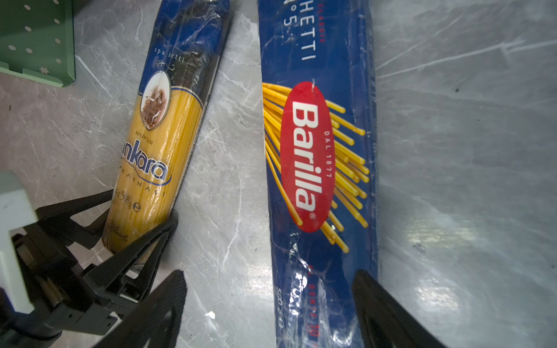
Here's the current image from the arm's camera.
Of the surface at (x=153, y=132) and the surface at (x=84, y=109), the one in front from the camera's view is the surface at (x=153, y=132).
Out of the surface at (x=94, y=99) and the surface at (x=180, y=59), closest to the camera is the surface at (x=180, y=59).
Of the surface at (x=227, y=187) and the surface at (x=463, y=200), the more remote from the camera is the surface at (x=227, y=187).
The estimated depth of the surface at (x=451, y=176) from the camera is 12 cm.
